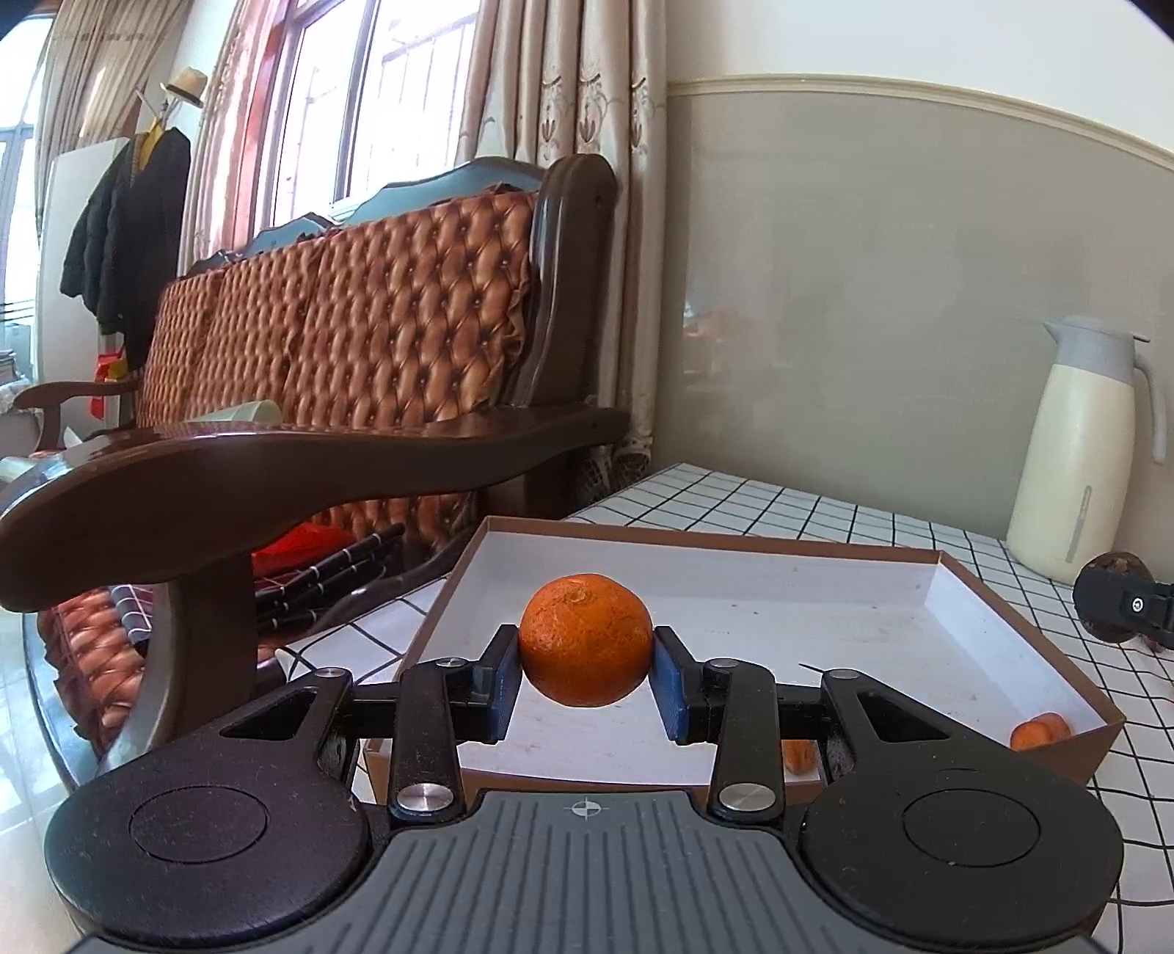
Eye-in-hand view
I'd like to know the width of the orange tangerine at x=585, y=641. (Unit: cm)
The width across the orange tangerine at x=585, y=641 works out to 3.5 cm.

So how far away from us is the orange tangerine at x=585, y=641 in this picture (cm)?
The orange tangerine at x=585, y=641 lies at roughly 13.3 cm from the camera.

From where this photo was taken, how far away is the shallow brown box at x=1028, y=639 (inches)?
The estimated depth of the shallow brown box at x=1028, y=639 from the camera is 9.4 in.

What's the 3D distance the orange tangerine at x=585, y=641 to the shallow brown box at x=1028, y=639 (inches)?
The distance separating the orange tangerine at x=585, y=641 and the shallow brown box at x=1028, y=639 is roughly 11.2 in.

